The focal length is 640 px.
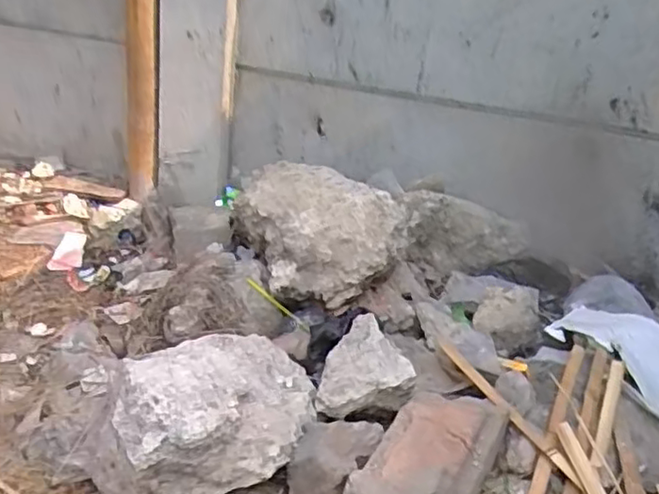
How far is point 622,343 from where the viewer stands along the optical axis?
1307 millimetres

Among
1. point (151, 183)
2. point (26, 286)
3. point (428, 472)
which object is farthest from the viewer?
point (151, 183)

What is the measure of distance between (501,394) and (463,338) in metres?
0.16

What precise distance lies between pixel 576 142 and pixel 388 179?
0.45 metres

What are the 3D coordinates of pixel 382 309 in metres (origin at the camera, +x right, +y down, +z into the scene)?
(0.108, 0.129, 1.313)

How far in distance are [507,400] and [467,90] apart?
0.74 metres

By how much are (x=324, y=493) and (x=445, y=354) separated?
416 mm

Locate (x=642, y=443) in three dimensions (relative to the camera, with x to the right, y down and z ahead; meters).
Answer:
(0.543, 0.341, 1.110)

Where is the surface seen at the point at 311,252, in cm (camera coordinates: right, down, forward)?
(-3.5, 1.0, 123.3)

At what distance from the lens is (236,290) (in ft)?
4.12

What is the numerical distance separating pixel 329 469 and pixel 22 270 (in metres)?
0.85

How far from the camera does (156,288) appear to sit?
1.36m

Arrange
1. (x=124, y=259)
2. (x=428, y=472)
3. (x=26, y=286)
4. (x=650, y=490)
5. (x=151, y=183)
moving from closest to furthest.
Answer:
(x=428, y=472)
(x=650, y=490)
(x=26, y=286)
(x=124, y=259)
(x=151, y=183)

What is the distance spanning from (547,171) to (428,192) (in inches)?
11.30

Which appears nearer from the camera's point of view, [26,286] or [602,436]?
[602,436]

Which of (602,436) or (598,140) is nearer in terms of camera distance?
(602,436)

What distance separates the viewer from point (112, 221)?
1.61m

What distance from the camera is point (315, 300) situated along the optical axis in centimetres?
125.4

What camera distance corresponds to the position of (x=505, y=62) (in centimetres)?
145.5

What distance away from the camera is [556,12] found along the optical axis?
1398 mm

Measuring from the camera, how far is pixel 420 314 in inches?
52.46

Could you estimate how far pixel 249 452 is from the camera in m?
0.91

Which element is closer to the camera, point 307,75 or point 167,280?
point 167,280
